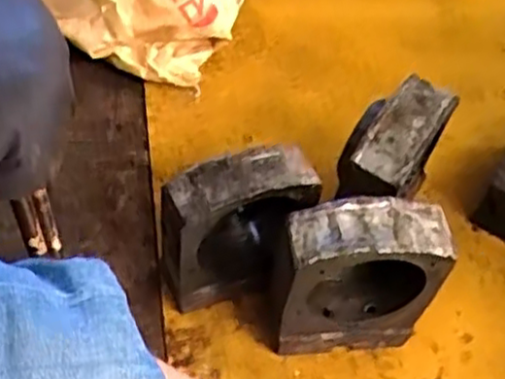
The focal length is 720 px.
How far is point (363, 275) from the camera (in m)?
0.728
